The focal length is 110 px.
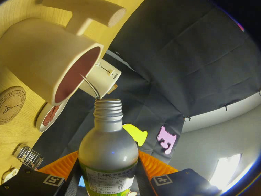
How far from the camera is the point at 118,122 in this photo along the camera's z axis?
9.9 cm

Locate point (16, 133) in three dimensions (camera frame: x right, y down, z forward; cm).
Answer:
(-28.6, 10.0, 16.0)

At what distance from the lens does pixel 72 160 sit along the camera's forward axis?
0.294ft

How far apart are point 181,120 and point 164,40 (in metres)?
1.149

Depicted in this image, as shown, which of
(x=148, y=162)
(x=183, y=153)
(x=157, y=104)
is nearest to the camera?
(x=148, y=162)

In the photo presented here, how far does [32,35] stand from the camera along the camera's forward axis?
55 millimetres

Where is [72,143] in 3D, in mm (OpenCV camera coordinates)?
(-354, 324, 577)

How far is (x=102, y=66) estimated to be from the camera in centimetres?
45.3

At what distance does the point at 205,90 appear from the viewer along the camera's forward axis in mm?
1143

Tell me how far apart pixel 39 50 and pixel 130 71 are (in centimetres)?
106.3

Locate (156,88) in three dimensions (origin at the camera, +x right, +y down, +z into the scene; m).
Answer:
(0.294, -0.130, 1.250)

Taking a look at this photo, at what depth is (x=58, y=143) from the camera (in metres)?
0.529

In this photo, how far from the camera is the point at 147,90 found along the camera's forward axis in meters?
1.131

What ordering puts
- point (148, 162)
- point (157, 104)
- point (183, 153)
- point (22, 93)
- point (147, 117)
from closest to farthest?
point (148, 162), point (22, 93), point (147, 117), point (157, 104), point (183, 153)

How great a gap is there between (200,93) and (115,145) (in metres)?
1.418

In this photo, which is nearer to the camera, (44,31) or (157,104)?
(44,31)

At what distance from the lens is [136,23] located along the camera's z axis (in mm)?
739

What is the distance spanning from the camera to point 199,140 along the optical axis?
2103 millimetres

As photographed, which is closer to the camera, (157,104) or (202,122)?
(157,104)

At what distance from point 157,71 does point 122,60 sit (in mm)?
369

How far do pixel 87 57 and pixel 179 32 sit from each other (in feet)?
3.303

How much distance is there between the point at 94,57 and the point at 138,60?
0.988m

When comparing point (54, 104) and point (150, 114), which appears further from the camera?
point (150, 114)
